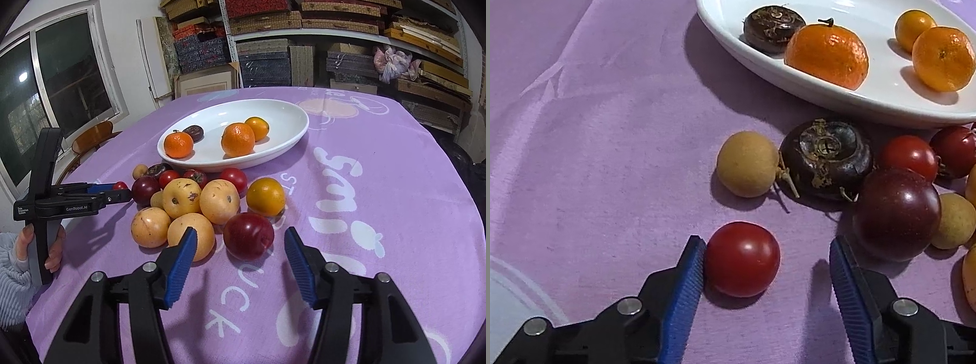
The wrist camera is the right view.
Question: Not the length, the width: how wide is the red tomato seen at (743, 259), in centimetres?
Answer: 2.6

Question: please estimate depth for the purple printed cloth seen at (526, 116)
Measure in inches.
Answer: 6.4

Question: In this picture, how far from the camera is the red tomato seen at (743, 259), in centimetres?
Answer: 10.7

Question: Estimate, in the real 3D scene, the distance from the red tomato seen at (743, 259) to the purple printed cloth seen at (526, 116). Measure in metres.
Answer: 0.163

